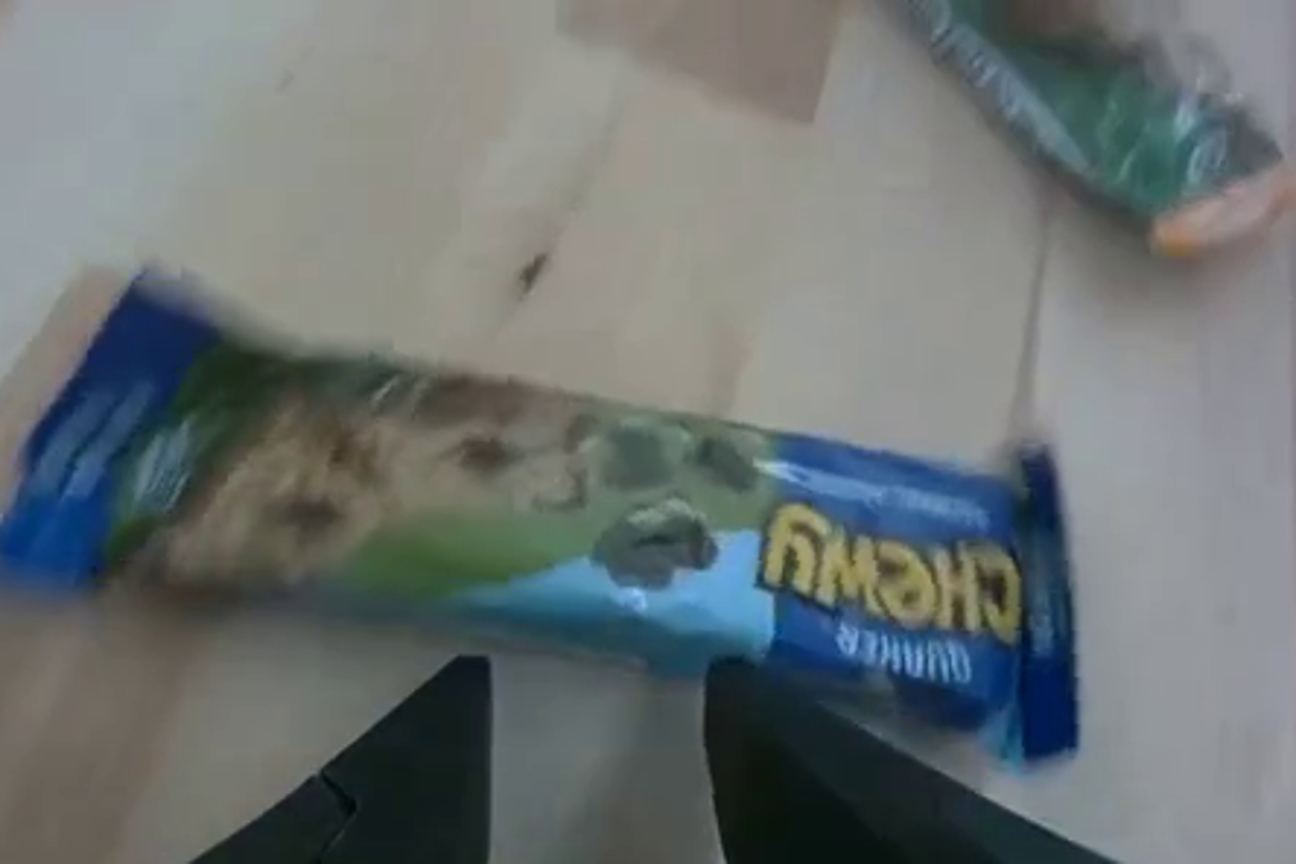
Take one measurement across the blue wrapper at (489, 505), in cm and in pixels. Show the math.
Actual span: about 12.3 cm
Endpoints: (36, 426), (1074, 609)
Span in pixels = sqrt((1074 - 36)^2 + (609 - 426)^2) = 1054 px
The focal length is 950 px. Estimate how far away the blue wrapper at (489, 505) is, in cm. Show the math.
Depth = focal length * actual span / span in pixels = 950 * 12.3 / 1054 = 11.1 cm
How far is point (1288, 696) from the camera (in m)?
0.130
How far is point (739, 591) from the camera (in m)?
0.105
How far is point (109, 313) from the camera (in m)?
0.123
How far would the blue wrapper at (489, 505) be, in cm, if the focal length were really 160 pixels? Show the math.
Depth = focal length * actual span / span in pixels = 160 * 12.3 / 1054 = 1.9 cm
